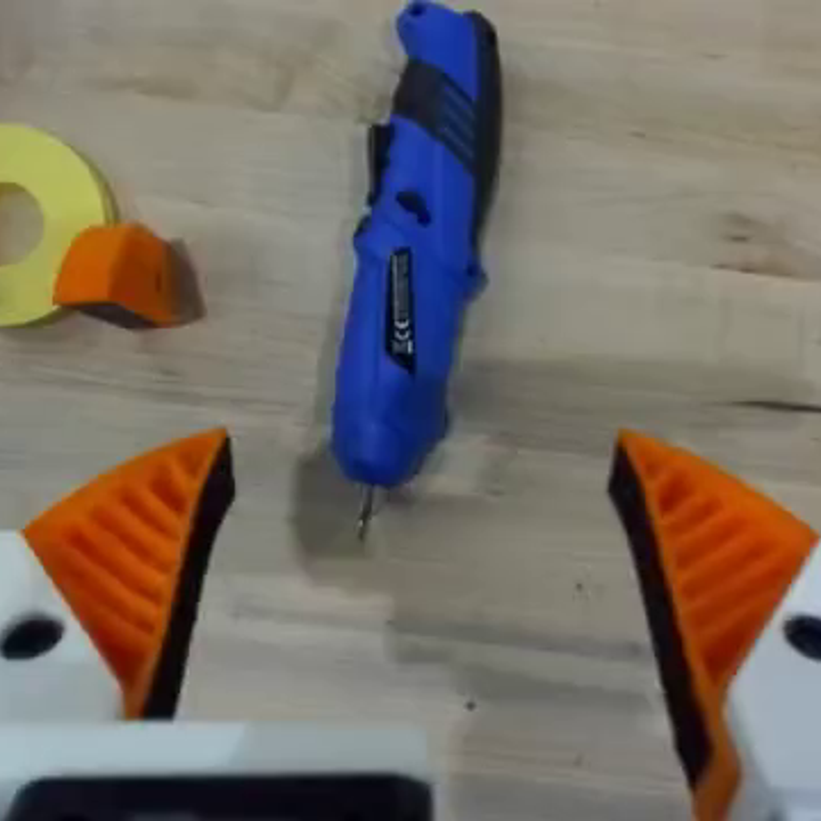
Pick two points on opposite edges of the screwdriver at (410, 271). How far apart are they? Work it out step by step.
True size ≈ 5.2 cm
Edges: (355, 263), (479, 281)
Size in pixels = √((479 - 355)² + (281 - 263)²) = 125 px
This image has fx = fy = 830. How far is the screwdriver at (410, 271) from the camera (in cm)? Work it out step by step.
Depth = focal length · true size / size in pixels = 830 · 5.2 / 125 = 34.5 cm
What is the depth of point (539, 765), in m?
0.374
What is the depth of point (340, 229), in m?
0.379
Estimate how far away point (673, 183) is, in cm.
38.1
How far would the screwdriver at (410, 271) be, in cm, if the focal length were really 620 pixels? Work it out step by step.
Depth = focal length · true size / size in pixels = 620 · 5.2 / 125 = 25.8 cm
